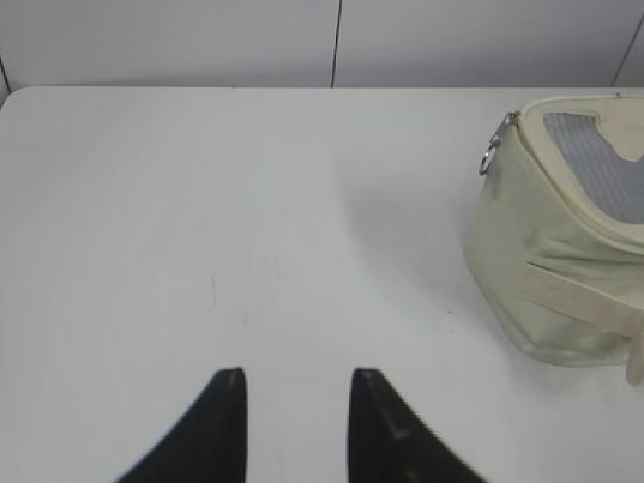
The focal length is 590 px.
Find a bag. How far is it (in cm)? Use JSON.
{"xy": [566, 245], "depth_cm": 31.3}
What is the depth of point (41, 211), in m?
0.472
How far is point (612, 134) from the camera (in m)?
0.350
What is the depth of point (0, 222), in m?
0.461
